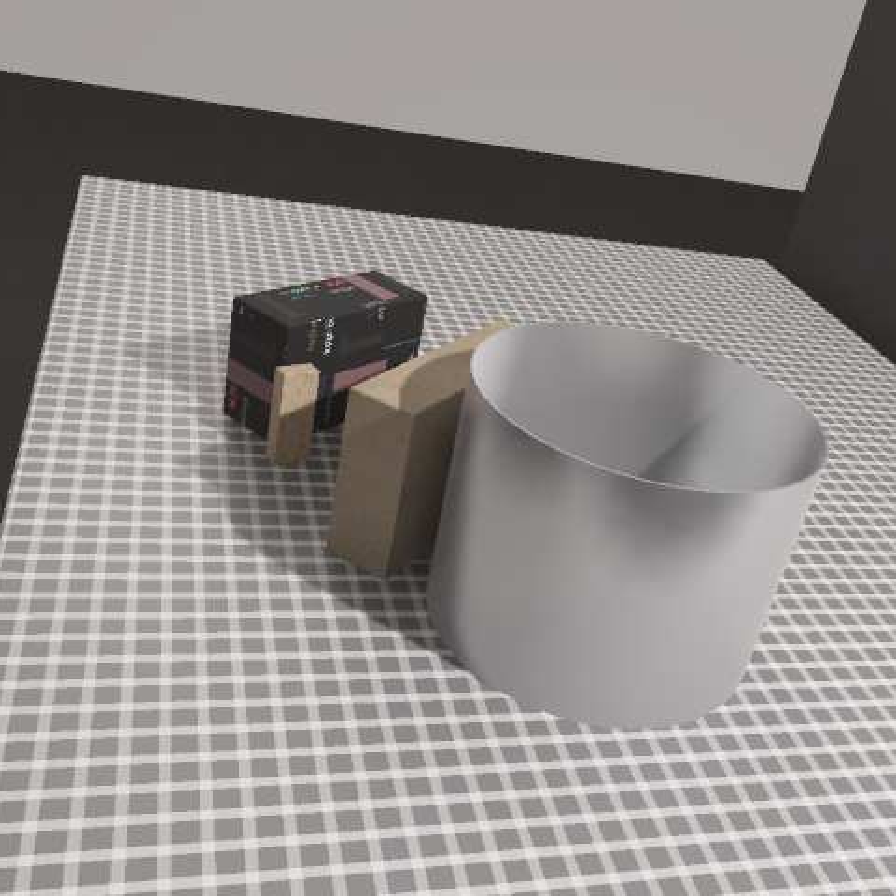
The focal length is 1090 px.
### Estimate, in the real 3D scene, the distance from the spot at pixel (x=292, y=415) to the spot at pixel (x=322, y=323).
approximately 55 mm

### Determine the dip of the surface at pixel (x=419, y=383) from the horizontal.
approximately 0°

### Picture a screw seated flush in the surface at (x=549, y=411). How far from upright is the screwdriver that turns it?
approximately 90°

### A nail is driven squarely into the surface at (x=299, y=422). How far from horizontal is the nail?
approximately 0°

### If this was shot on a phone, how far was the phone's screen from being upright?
approximately 28°

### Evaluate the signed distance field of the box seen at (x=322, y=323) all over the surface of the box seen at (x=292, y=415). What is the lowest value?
approximately 9 mm

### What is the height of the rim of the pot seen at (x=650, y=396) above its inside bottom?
approximately 119 mm

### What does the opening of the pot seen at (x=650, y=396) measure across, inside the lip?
approximately 161 mm

